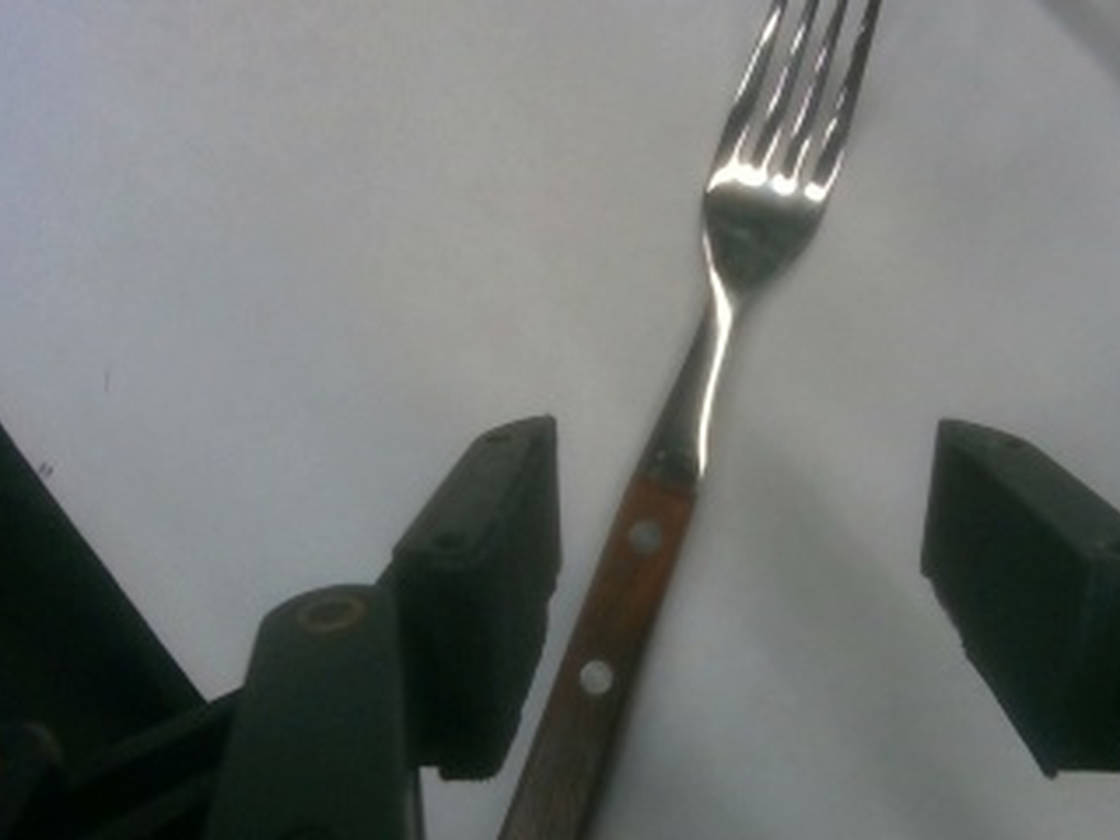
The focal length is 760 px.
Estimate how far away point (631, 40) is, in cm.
15.8
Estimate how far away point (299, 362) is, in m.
0.15
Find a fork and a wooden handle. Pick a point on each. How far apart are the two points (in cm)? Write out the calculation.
Fork: at (782, 148), depth ≈ 15.3 cm
Wooden handle: at (568, 757), depth ≈ 13.6 cm
Difference in the image plane ≈ 12.2 cm
Depth difference = 15.3 − 13.6 = 1.7 cm
Distance = √(difference in the image plane² + depth difference²) = √(12.2² + 1.7²) = 12.3 cm
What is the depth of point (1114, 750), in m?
0.07
